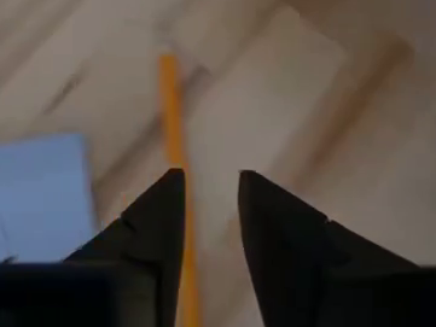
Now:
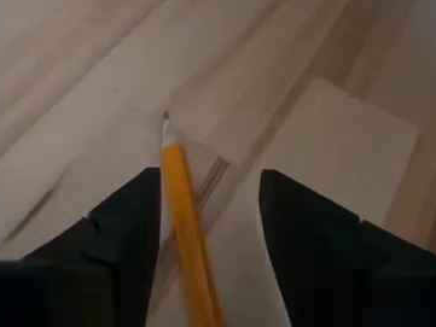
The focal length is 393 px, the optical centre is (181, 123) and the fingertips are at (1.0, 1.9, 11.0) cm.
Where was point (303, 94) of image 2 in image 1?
[274, 18]
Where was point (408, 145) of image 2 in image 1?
[336, 67]
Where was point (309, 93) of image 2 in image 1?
[278, 18]
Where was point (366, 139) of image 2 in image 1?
[308, 61]
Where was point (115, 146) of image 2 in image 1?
[124, 50]
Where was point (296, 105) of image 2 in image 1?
[267, 27]
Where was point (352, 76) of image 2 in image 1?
[312, 5]
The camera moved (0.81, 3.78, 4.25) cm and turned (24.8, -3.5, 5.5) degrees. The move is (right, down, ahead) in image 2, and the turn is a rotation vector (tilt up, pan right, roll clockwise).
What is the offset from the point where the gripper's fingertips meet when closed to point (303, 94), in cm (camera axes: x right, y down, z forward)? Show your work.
Same point in image 1: (274, 18)
Lens distortion: small
Without the rotation = (274, 18) rotated by (-24.8, 3.5, -5.5) degrees = (295, 181)
Shift in y = 181 - 94 = 87 px
Pixels from centre = 181 - 123 = 58 px
Depth = (focal length * move down - pixels from centre * move ahead) / shift = (393 * 3.78 - 58 * 4.25) / 87 = (1485.54 - 246.5) / 87 = 1239.04 / 87 = 14.2 cm
Right of the camera = (x - centre x) * depth / focal length = (303 - 181) * 14.2 / 393 = 4.4 cm
Down from the camera = (y - centre y) * depth / focal length = (94 - 123) * 14.2 / 393 = -1.0 cm
Offset = (right, down, depth) - fingertips = (4.4, -1.0, 14.2) - (1.0, 1.9, 11.0) = (3.4, -2.9, 3.2) cm
If I closed now, would that point be between the fingertips? no
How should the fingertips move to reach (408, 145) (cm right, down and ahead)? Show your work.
Same point in image 1: (336, 67)
Lens distortion: small
Without the rotation = (336, 67) rotated by (-24.8, 3.5, -5.5) degrees = (371, 224)
Shift in y = 224 - 145 = 79 px
Pixels from centre = 224 - 123 = 101 px
Depth = (focal length * move down - pixels from centre * move ahead) / shift = (393 * 3.78 - 101 * 4.25) / 79 = (1485.54 - 429.25) / 79 = 1056.29 / 79 = 13.4 cm
Right of the camera = (x - centre x) * depth / focal length = (408 - 181) * 13.4 / 393 = 7.7 cm
Down from the camera = (y - centre y) * depth / focal length = (145 - 123) * 13.4 / 393 = 0.8 cm
Offset = (right, down, depth) - fingertips = (7.7, 0.8, 13.4) - (1.0, 1.9, 11.0) = (6.7, -1.1, 2.4) cm
If I closed now, would that point be between the fingertips? no
